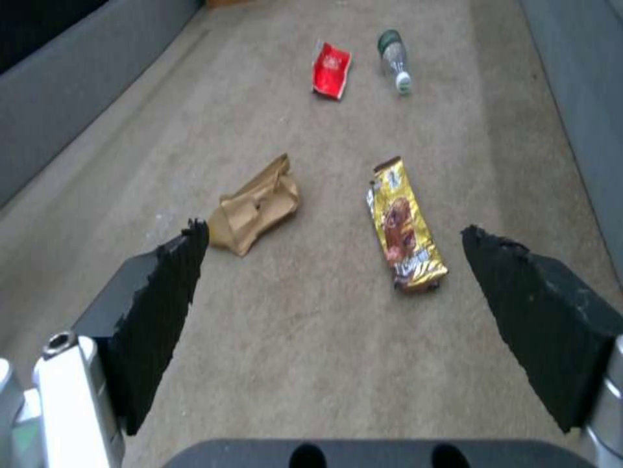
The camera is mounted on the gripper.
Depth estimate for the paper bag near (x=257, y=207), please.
From where the picture was taken, the paper bag near (x=257, y=207) is about 54.8 cm away.
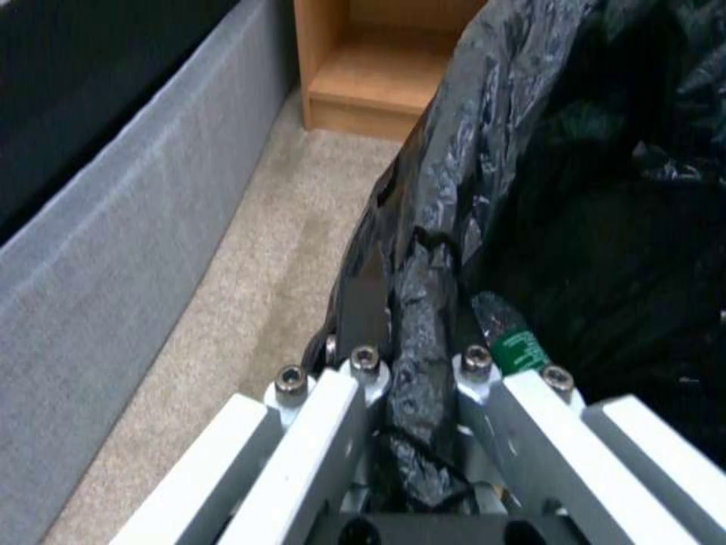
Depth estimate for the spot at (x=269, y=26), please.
From where the picture was taken, the spot at (x=269, y=26) is about 67.9 cm away.
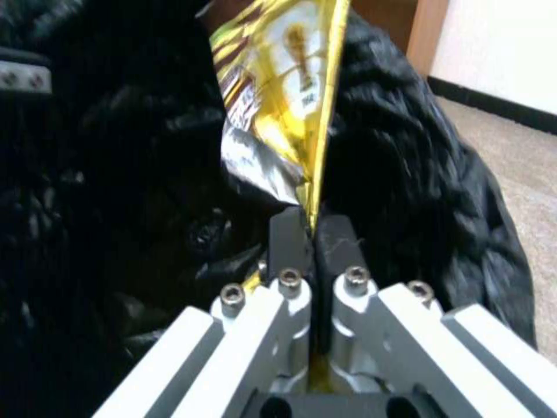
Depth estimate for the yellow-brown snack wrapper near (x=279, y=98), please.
From where the picture was taken, the yellow-brown snack wrapper near (x=279, y=98) is about 12.2 cm away.
